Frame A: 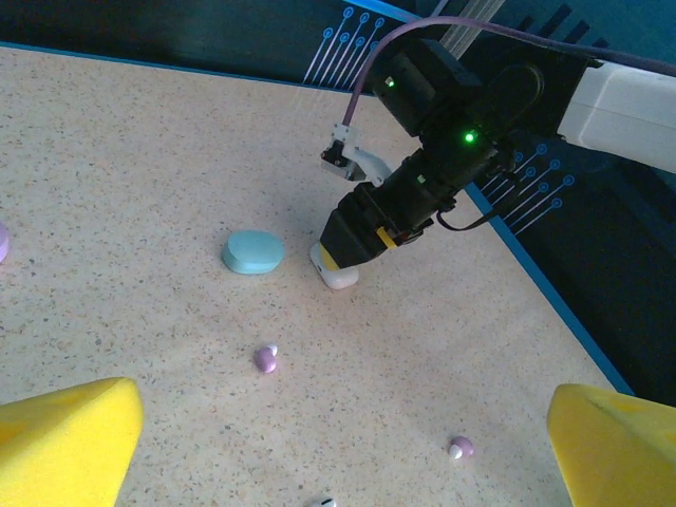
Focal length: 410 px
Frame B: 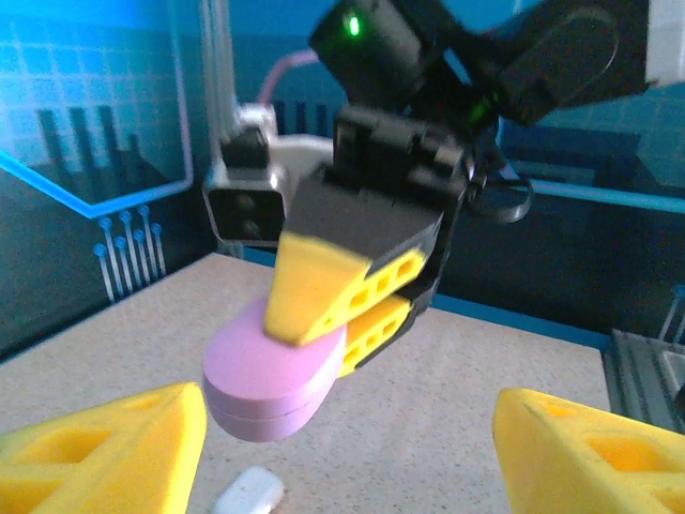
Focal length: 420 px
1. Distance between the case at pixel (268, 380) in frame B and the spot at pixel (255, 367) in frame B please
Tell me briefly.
Approximately 0.6 centimetres.
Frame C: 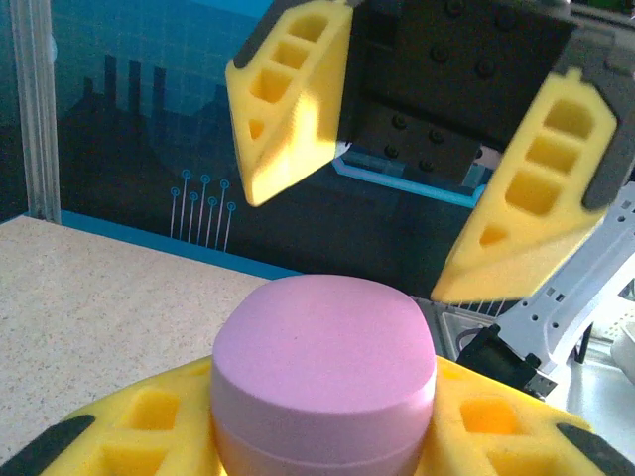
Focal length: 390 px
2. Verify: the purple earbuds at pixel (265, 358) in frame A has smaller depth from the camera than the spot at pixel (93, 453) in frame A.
No.
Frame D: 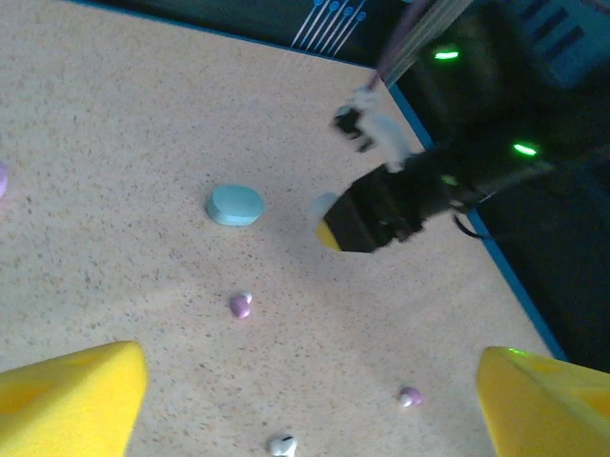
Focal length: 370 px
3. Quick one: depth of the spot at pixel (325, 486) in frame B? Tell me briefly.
Maybe 38.4 centimetres.
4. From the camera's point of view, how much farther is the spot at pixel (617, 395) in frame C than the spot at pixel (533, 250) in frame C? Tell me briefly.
52.1 centimetres farther.
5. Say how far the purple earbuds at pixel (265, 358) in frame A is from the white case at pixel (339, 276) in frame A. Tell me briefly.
Close to 12.8 centimetres.
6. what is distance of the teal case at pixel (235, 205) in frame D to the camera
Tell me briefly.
Estimated at 39.1 centimetres.
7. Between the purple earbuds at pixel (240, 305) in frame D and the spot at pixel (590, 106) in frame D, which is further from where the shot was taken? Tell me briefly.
The purple earbuds at pixel (240, 305) in frame D is farther.
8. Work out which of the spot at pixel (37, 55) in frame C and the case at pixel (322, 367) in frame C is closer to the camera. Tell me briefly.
I'd say the case at pixel (322, 367) in frame C.
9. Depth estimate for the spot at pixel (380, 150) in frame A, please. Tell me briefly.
About 69.5 centimetres.
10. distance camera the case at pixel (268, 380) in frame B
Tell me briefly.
The case at pixel (268, 380) in frame B sits about 12.3 centimetres away.
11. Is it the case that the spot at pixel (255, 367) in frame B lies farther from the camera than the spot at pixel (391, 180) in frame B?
No.
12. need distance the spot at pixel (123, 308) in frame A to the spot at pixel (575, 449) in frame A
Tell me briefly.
About 33.5 centimetres, straight-line.
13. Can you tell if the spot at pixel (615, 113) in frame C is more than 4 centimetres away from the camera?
Yes.
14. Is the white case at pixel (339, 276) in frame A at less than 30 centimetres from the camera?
No.
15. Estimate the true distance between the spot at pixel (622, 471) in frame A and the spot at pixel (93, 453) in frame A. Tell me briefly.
approx 9.6 centimetres
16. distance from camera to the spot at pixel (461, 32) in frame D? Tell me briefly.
24.2 centimetres from the camera.
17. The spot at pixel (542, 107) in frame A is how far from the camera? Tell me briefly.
I'd say 29.9 centimetres.
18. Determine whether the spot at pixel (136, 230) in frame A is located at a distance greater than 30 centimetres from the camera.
Yes.
